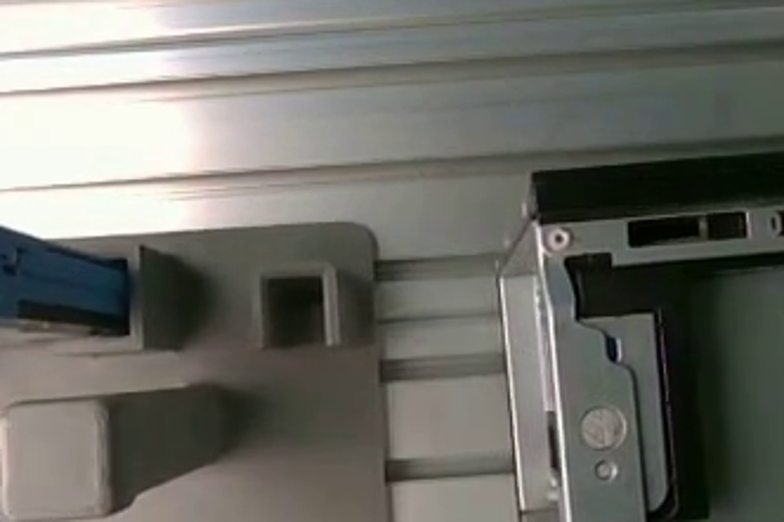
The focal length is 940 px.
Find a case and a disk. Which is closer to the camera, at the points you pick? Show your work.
Case: pixel (575, 440), depth ≈ 20.0 cm
Disk: pixel (15, 270), depth ≈ 24.6 cm
Compare the depths: 20.0 < 24.6
Closer: case
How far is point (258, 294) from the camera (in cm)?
32.8
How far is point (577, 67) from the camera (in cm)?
37.8
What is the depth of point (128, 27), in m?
0.377
